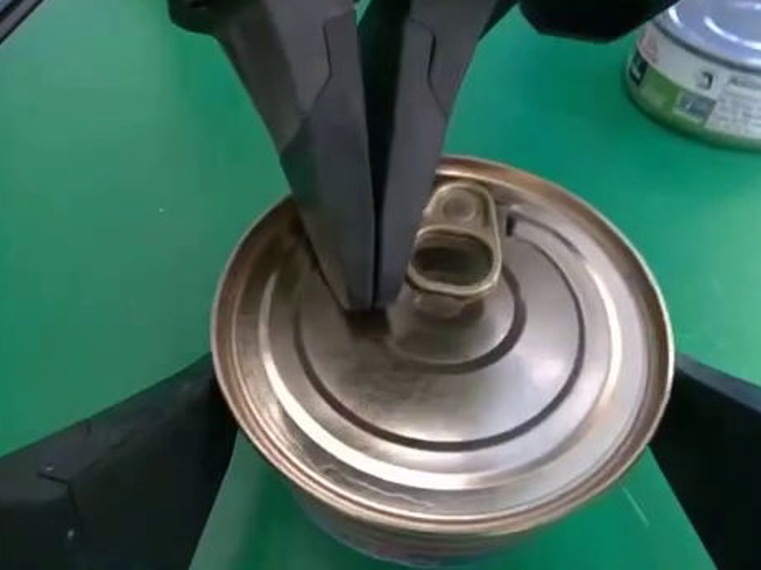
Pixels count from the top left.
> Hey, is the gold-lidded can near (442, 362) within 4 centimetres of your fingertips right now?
Yep.
